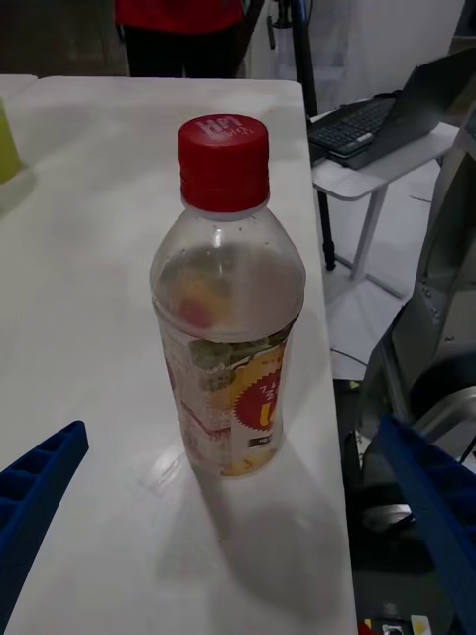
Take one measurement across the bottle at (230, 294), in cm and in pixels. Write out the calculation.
True size ≈ 6.4 cm
Edge pixels: (151, 287), (302, 302)
Size in the image = √((302 − 151)² + (302 − 287)²) = 152 px
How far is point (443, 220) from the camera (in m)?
0.388
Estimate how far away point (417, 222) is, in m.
1.917
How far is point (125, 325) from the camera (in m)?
0.353
